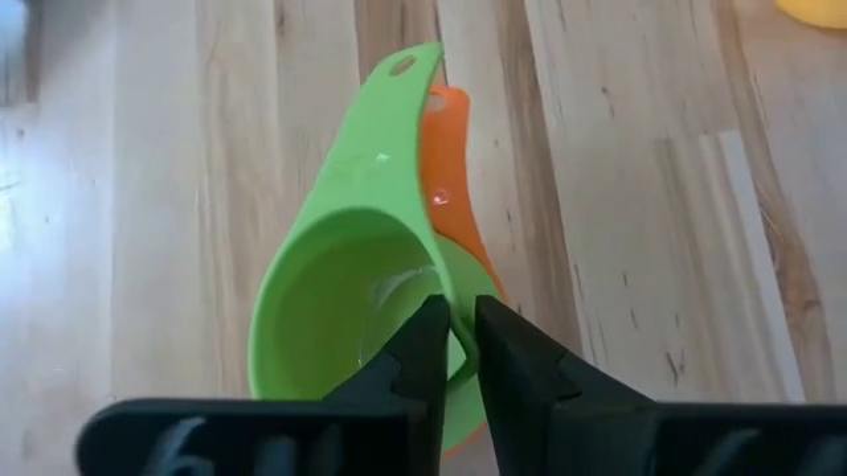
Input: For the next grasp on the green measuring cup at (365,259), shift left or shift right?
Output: Left.
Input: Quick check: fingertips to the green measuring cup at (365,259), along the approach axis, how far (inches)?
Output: Approx. 1.1 in.
